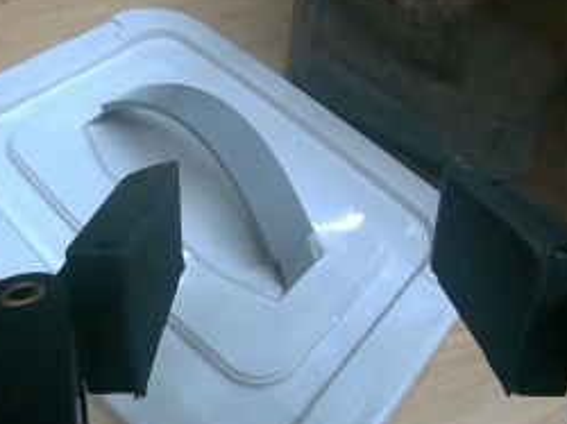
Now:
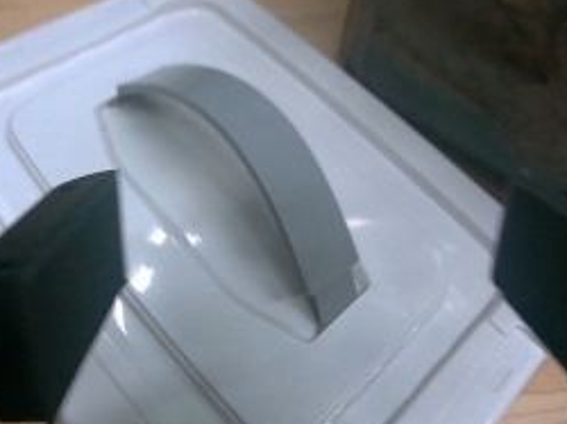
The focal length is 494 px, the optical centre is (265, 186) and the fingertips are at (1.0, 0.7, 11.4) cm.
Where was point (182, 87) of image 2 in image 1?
[160, 101]
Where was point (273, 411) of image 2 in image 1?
[252, 354]
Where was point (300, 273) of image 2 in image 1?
[266, 243]
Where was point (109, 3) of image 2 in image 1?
[86, 37]
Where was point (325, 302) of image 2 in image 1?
[288, 266]
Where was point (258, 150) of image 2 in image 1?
[226, 145]
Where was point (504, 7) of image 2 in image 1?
[409, 24]
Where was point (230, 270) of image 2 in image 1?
[208, 249]
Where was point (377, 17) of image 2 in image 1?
[314, 37]
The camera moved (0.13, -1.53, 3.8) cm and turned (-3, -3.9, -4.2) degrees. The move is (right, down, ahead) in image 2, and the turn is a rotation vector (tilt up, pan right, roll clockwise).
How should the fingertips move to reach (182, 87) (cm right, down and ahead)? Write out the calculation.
In image 1: (160, 101)
Lens distortion: small
With the camera's turn undone = (160, 101) rotated by (3, 3.9, 4.2) degrees = (201, 69)
Shift in x = 201 − 182 = 19 px
Pixels from centre = 201 − 265 = -64 px
Depth = (focal length × move right − pixels from centre × move ahead) ÷ shift = (494 × 0.13 − (-64) × 3.8) ÷ 19 = (64.22 − (-243.2)) ÷ 19 = 307.42 ÷ 19 = 16.2 cm
Right of the camera = (x − centre x) × depth ÷ focal length = (182 − 265) × 16.2 ÷ 494 = -2.7 cm
Down from the camera = (y − centre y) × depth ÷ focal length = (87 − 186) × 16.2 ÷ 494 = -3.2 cm
Offset = (right, down, depth) − fingertips = (-2.7, -3.2, 16.2) − (1.0, 0.7, 11.4) = (-3.7, -3.9, 4.8) cm
Between the fingers? no
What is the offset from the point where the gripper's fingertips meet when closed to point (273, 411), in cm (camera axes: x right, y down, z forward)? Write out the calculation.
In image 1: (252, 354)
Lens distortion: small
With the camera's turn undone = (252, 354) rotated by (3, 3.9, 4.2) degrees = (274, 325)
Shift in y = 325 − 411 = -86 px
Pixels from centre = 325 − 186 = 139 px
Depth = (focal length × move down − pixels from centre × move ahead) ÷ shift = (494 × (-1.53) − 139 × 3.8) ÷ (-86) = (-755.82 − 528.2) ÷ (-86) = -1284.02 ÷ (-86) = 14.9 cm
Right of the camera = (x − centre x) × depth ÷ focal length = (273 − 265) × 14.9 ÷ 494 = 0.2 cm
Down from the camera = (y − centre y) × depth ÷ focal length = (411 − 186) × 14.9 ÷ 494 = 6.8 cm
Offset = (right, down, depth) − fingertips = (0.2, 6.8, 14.9) − (1.0, 0.7, 11.4) = (-0.8, 6.1, 3.5) cm
Between the fingers? no
